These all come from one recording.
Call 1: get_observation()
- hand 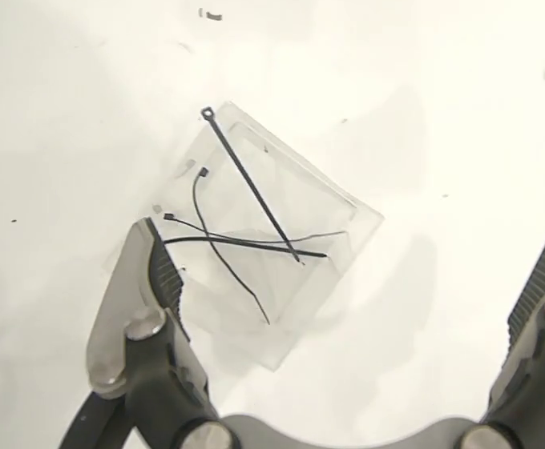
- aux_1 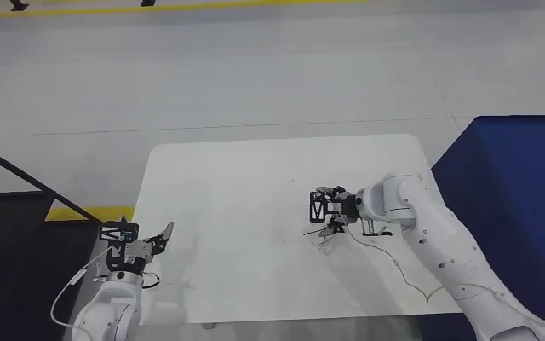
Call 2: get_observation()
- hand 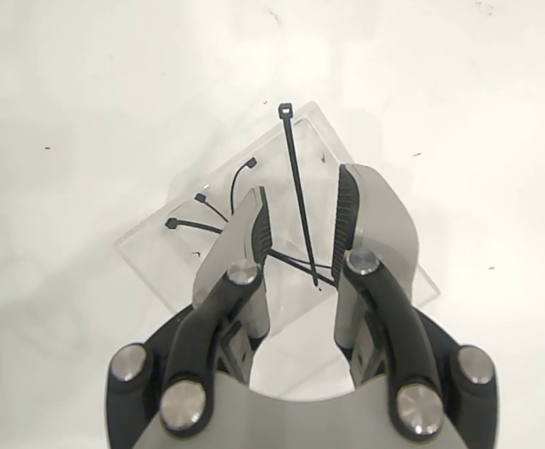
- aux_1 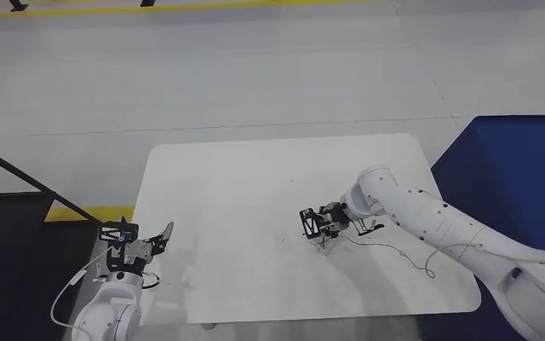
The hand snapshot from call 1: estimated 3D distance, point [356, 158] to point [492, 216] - 3 in.
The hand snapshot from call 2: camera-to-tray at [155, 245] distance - 6 in.
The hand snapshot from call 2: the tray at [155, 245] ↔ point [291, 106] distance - 3 in.
